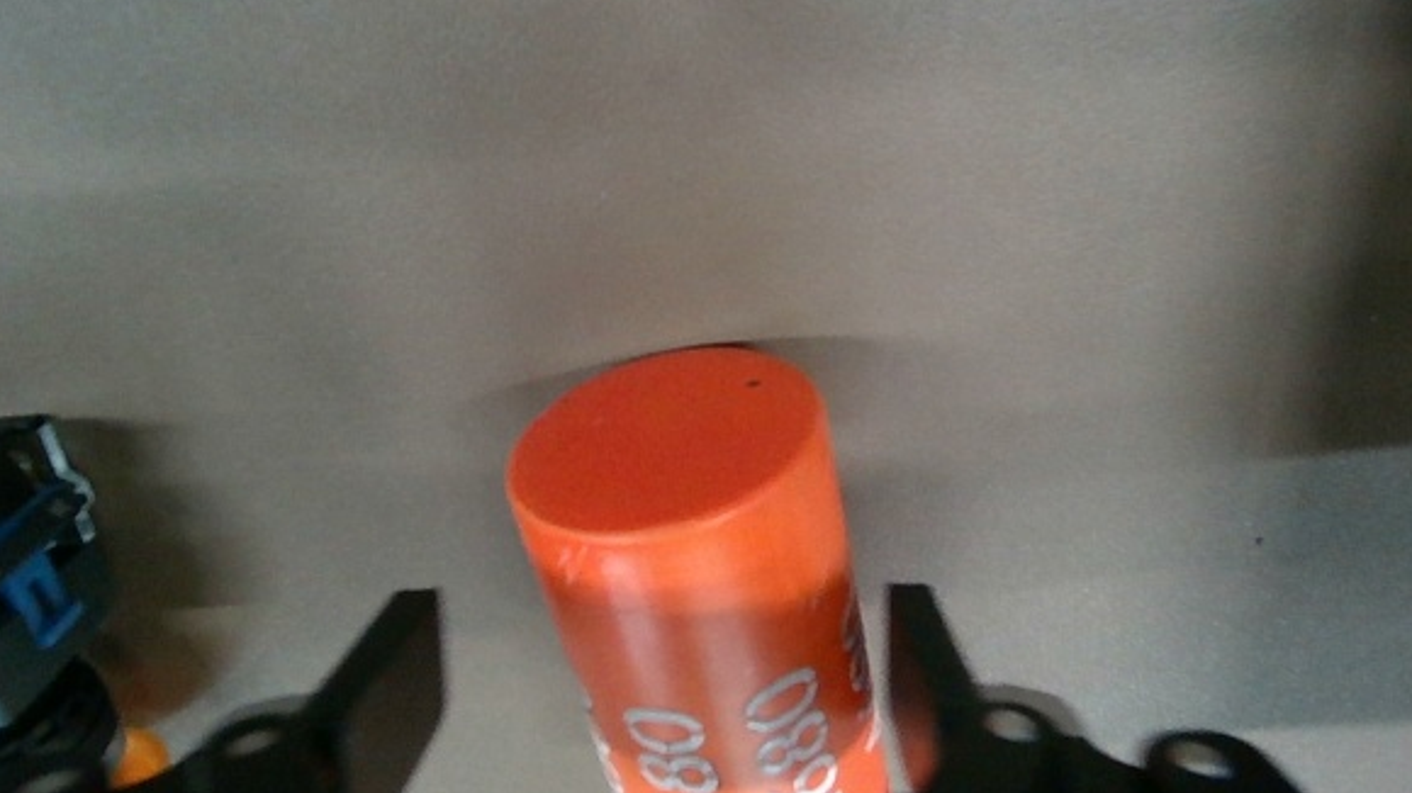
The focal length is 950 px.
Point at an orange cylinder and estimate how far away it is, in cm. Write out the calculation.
Position in the image: (673, 485)
Edges: (560, 632), (852, 579)
Span in pixels = √((852 - 560)² + (632 - 579)²) = 297 px
Real span ≈ 4.1 cm
Depth = focal length × real span / span in pixels = 950 × 4.1 / 297 = 13.1 cm
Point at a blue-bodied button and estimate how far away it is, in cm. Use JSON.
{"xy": [10, 560], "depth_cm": 14.4}
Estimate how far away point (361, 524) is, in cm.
16.6
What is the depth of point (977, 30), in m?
0.133
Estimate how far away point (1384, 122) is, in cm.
14.1
